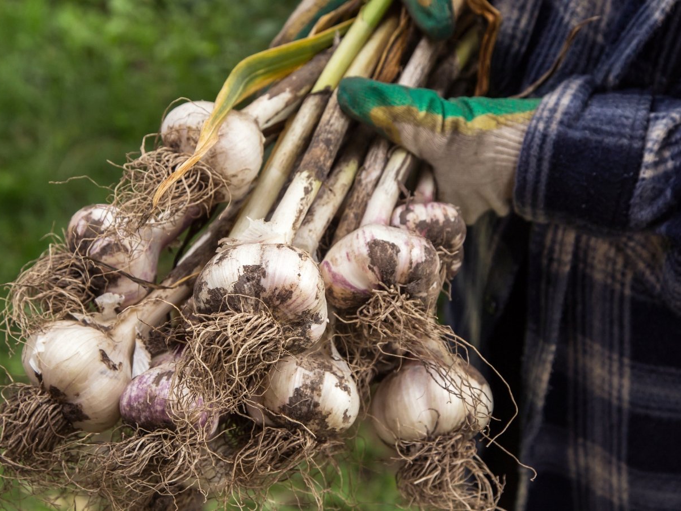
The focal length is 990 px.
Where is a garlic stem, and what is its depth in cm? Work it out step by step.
Location: (383, 146)
Edge pixels: (336, 238), (461, 0)
Size in the image = √((461 - 336)² + (238 - 0)²) = 269 px
Actual size ≈ 12.0 cm
Distance = focal length · actual size / size in the image = 990 · 12.0 / 269 = 44.2 cm
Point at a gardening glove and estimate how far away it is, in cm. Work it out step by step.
Location: (448, 138)
Edge pixels: (341, 82), (514, 171)
Size in the image = √((514 - 341)² + (171 - 82)²) = 195 px
Actual size ≈ 8.5 cm
Distance = focal length · actual size / size in the image = 990 · 8.5 / 195 = 43.2 cm
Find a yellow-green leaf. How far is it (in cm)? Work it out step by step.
Location: (249, 86)
Edge pixels: (153, 200), (351, 20)
Size in the image = √((351 - 153)² + (200 - 20)²) = 268 px
Actual size ≈ 12.0 cm
Distance = focal length · actual size / size in the image = 990 · 12.0 / 268 = 44.3 cm
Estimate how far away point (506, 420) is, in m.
0.519
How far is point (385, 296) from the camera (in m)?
0.393
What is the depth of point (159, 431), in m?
0.382
